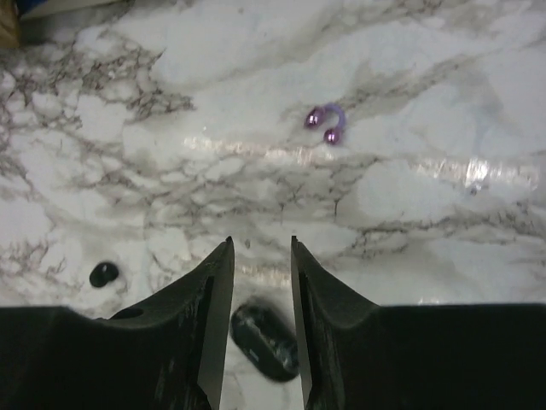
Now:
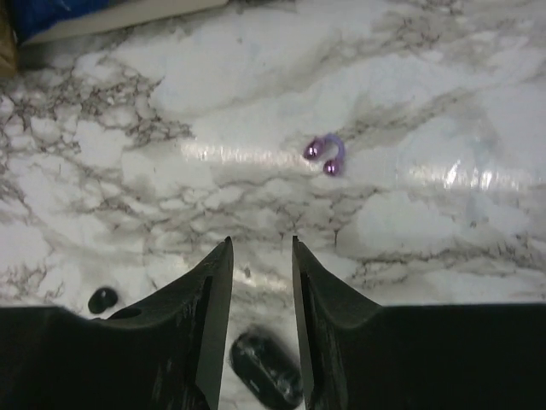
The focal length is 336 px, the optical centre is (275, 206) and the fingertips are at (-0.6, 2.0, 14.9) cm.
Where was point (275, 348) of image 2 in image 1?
[275, 318]
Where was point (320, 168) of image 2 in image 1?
[320, 137]
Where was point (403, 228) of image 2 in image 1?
[404, 197]
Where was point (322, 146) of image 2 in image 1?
[322, 114]
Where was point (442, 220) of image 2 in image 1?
[442, 188]
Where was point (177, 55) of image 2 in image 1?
[178, 26]
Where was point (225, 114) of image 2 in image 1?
[226, 85]
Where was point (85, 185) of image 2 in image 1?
[86, 160]
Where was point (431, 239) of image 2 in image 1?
[431, 207]
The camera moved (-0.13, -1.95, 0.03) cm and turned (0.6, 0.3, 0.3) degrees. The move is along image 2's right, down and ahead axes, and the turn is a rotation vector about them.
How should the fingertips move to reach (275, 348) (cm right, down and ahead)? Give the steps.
Match in image 1: (275, 318)
Lens distortion: small
Without the rotation = (275, 318) rotated by (-0.6, -0.3, -0.3) degrees = (274, 322)
Disparity in y = 322 - 348 = -26 px
Pixels from centre = 322 - 206 = 116 px
Depth = (focal length * move down - pixels from centre * move ahead) / disparity = (336 * (-1.95) - 116 * 0.03) / (-26) = (-655.2 - 3.48) / (-26) = -658.68 / (-26) = 25.3 cm
Right of the camera = (x - centre x) * depth / focal length = (275 - 275) * 25.3 / 336 = 0.0 cm
Down from the camera = (y - centre y) * depth / focal length = (348 - 206) * 25.3 / 336 = 10.7 cm
From the fingertips = (right, down, depth) - fingertips = (0.0, 10.7, 25.3) - (-0.6, 2.0, 14.9) = (0.6, 8.7, 10.4) cm
Would closing now pinch that exact spot? no
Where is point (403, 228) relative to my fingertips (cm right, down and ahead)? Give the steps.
Match in image 1: (404, 197)
Lens distortion: small
Without the rotation = (404, 197) rotated by (-0.6, -0.3, -0.3) degrees = (402, 200)
Disparity in y = 200 - 228 = -28 px
Pixels from centre = 200 - 206 = -6 px
Depth = (focal length * move down - pixels from centre * move ahead) / disparity = (336 * (-1.95) - (-6) * 0.03) / (-28) = (-655.2 - (-0.18)) / (-28) = -655.02 / (-28) = 23.4 cm
Right of the camera = (x - centre x) * depth / focal length = (403 - 275) * 23.4 / 336 = 8.9 cm
Down from the camera = (y - centre y) * depth / focal length = (228 - 206) * 23.4 / 336 = 1.5 cm
From the fingertips = (right, down, depth) - fingertips = (8.9, 1.5, 23.4) - (-0.6, 2.0, 14.9) = (9.5, -0.5, 8.5) cm
Would closing now pinch that exact spot? no
